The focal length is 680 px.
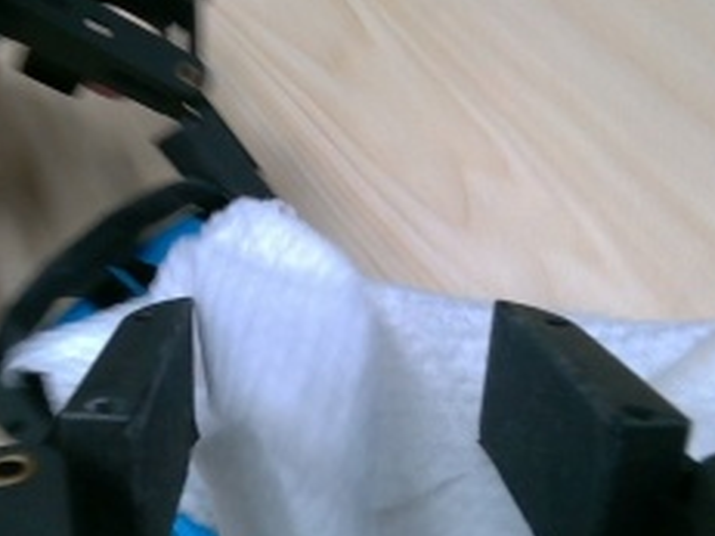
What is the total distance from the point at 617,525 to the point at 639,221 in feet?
0.465

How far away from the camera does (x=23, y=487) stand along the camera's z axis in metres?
0.059

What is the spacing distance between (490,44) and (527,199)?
0.228ft

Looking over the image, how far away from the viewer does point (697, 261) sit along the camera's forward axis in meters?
0.190

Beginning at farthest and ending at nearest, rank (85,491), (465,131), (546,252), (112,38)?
(465,131) > (546,252) > (112,38) > (85,491)

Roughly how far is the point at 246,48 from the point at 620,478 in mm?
215

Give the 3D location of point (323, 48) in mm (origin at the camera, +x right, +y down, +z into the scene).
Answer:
(-13, -79, 245)

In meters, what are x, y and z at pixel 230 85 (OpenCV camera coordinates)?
(-0.045, -0.064, 0.236)

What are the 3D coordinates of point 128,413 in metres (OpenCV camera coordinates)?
(-0.023, 0.015, 0.066)

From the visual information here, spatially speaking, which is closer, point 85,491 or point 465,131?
point 85,491

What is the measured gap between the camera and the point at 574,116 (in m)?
0.222

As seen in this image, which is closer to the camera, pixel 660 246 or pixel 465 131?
pixel 660 246

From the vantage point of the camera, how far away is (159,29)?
17.3cm

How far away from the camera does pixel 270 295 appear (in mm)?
95

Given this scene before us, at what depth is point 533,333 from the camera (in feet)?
0.298

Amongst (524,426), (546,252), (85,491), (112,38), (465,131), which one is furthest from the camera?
(465,131)

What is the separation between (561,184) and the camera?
0.206m

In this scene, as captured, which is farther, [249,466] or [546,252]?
[546,252]

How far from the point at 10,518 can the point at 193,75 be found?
125 millimetres

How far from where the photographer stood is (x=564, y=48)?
24.0 centimetres

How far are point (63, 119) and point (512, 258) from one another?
0.518 ft

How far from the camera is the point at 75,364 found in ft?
0.424

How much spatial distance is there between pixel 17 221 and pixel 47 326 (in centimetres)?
7.2
